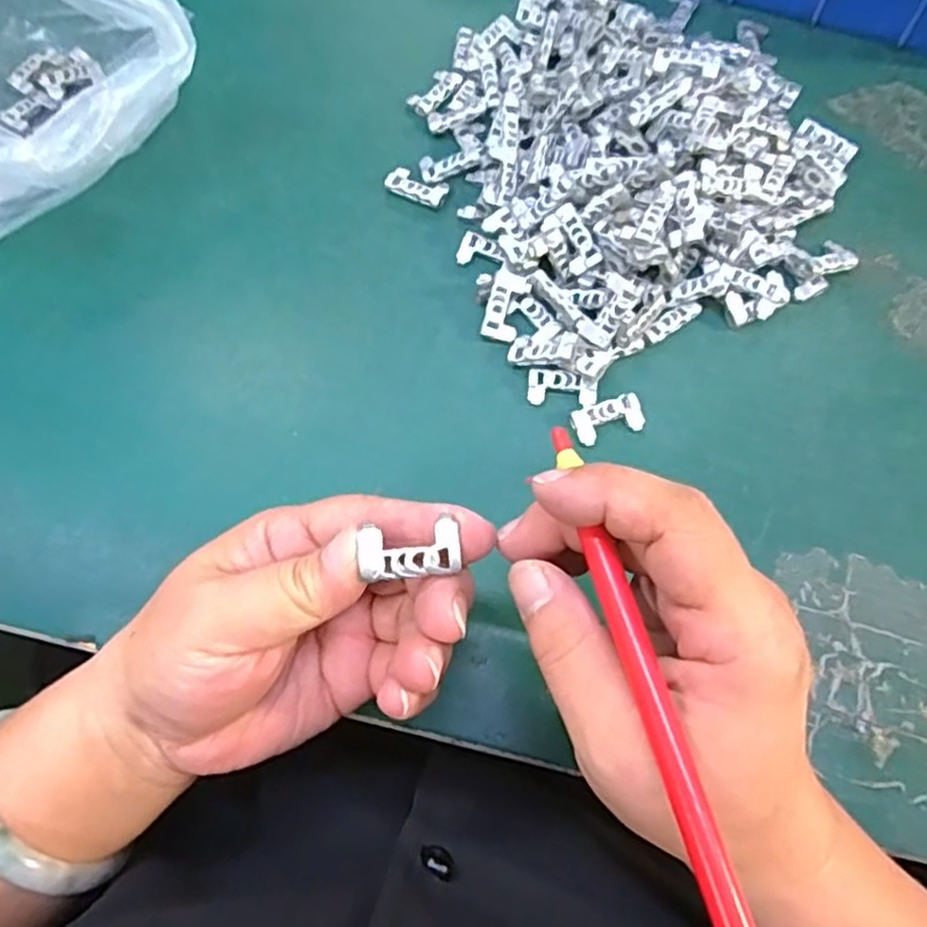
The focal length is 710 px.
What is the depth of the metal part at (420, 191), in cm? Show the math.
Endpoints: (385, 177), (445, 199)
Physical span ≈ 3.2 cm
Apparent span = sqrt((445 - 385)^2 + (199 - 177)^2) = 64 px
Depth = focal length * physical span / apparent span = 710 * 3.2 / 64 = 35.5 cm
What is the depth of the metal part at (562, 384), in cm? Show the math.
Endpoints: (527, 387), (597, 389)
Physical span ≈ 3.1 cm
Apparent span = sqrt((597 - 527)^2 + (389 - 387)^2) = 70 px
Depth = focal length * physical span / apparent span = 710 * 3.1 / 70 = 31.4 cm
